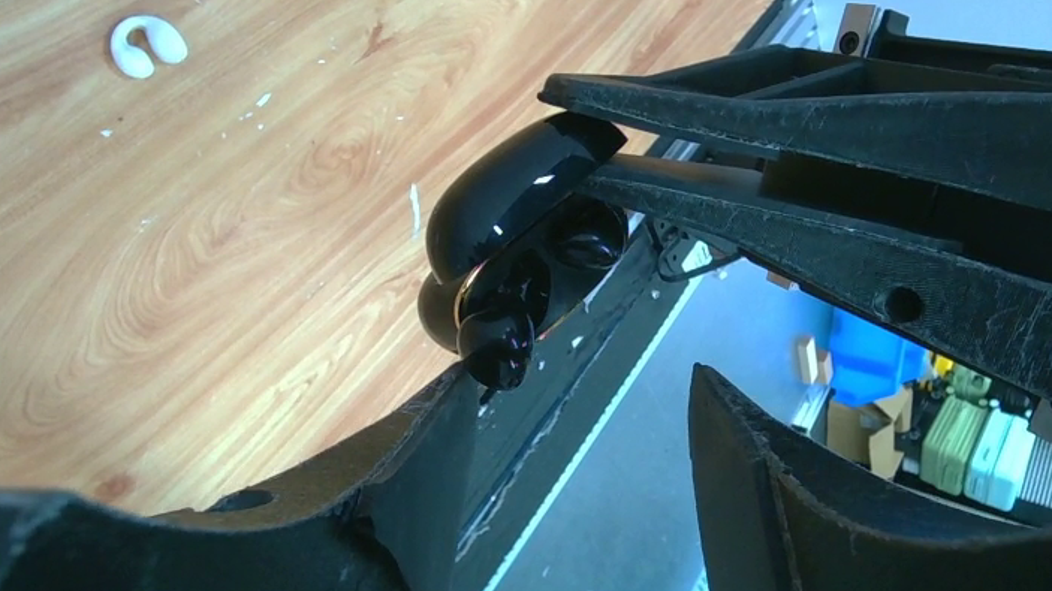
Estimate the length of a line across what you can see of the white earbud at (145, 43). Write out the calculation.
True span ≈ 2.8 cm
Endpoints: (113, 59), (175, 29)
Apparent span = √((175 - 113)² + (59 - 29)²) = 69 px
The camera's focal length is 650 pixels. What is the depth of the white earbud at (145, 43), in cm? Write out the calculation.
Depth = focal length · true span / apparent span = 650 · 2.8 / 69 = 26.4 cm
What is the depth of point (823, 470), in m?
0.09
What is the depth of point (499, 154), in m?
0.12
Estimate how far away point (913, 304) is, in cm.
13.6
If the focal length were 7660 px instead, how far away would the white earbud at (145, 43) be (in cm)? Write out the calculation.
Depth = focal length · true span / apparent span = 7660 · 2.8 / 69 = 310.8 cm
